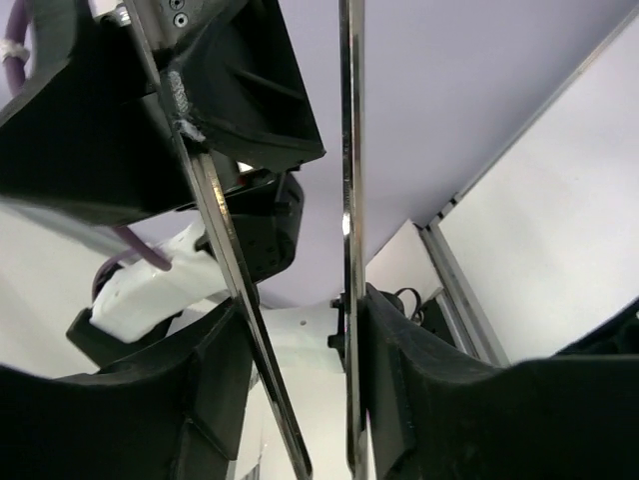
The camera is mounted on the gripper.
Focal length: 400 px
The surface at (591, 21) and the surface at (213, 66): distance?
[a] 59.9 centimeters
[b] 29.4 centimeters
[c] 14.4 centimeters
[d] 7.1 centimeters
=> [a] 59.9 centimeters
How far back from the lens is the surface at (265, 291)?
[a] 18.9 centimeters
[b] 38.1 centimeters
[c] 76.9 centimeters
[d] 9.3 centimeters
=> [c] 76.9 centimeters
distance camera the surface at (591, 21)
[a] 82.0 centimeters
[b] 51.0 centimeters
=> [b] 51.0 centimeters
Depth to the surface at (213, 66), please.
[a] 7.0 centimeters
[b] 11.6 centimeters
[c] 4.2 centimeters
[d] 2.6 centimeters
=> [b] 11.6 centimeters
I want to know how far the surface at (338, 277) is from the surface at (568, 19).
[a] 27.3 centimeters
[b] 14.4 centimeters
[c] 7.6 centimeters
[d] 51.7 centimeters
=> [d] 51.7 centimeters
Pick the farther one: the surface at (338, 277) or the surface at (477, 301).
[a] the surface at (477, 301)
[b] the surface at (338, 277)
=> [b] the surface at (338, 277)
